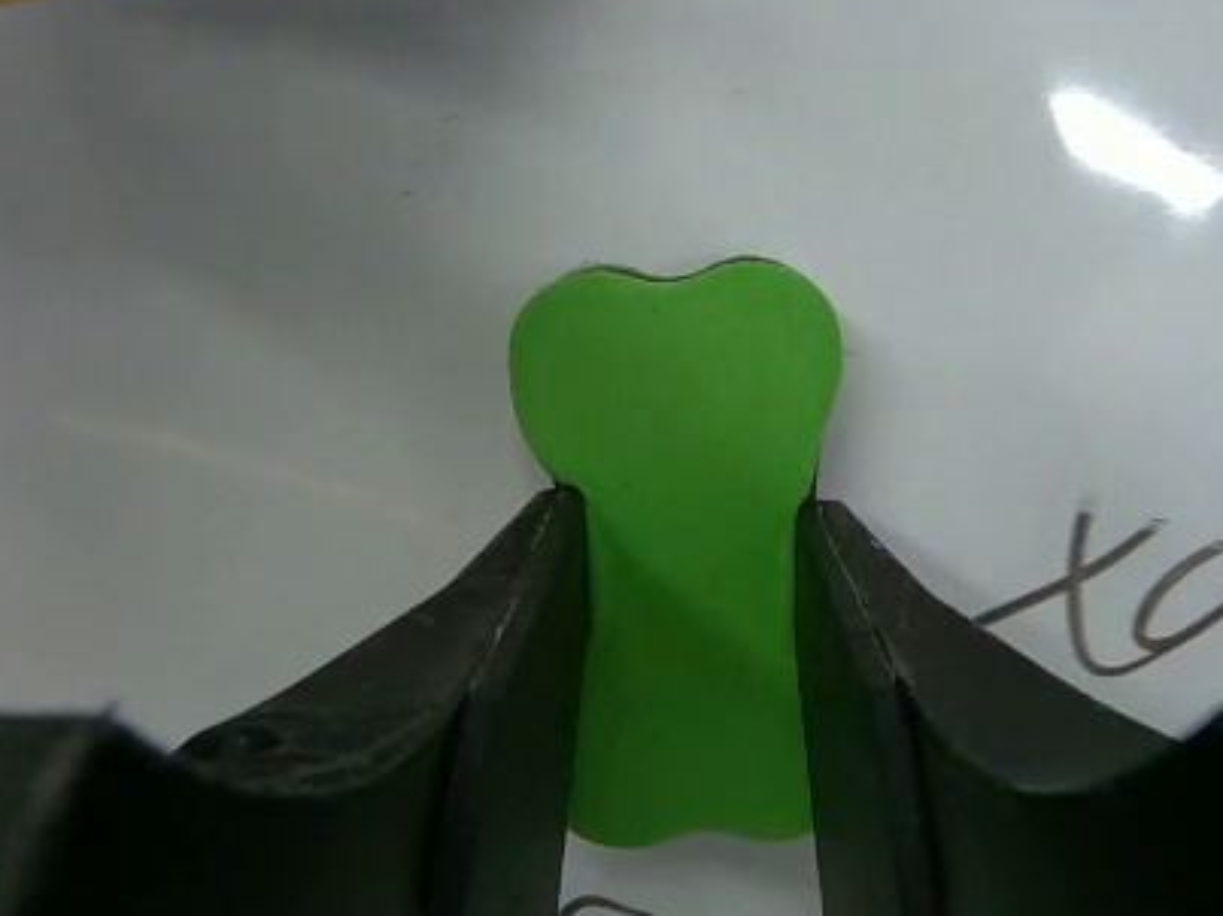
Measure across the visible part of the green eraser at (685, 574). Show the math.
Physical size ~ 6.5 cm
Edge pixels: (672, 280), (697, 828)
Apparent size = sqrt((697 - 672)**2 + (828 - 280)**2) = 549 px
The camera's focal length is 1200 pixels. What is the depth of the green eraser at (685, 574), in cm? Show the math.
Distance = focal length * physical size / apparent size = 1200 * 6.5 / 549 = 14.2 cm
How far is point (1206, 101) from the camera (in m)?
0.16
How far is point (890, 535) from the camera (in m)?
0.16
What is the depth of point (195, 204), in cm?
14.5
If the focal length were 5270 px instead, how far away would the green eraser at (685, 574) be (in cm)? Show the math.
Distance = focal length * physical size / apparent size = 5270 * 6.5 / 549 = 62.4 cm
